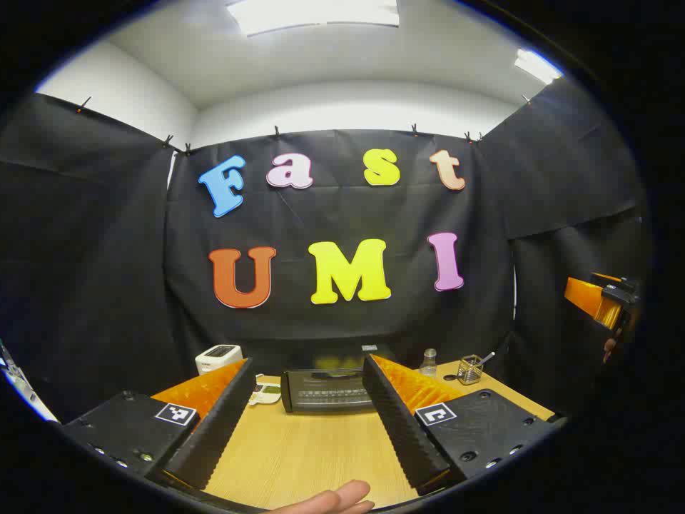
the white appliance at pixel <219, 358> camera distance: 58.9 centimetres
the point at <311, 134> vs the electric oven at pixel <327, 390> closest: The electric oven at pixel <327, 390>
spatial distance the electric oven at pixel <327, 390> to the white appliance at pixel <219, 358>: 36.4 centimetres
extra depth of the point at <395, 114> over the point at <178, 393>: 109.6 centimetres
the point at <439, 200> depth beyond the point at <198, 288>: 18.7 centimetres
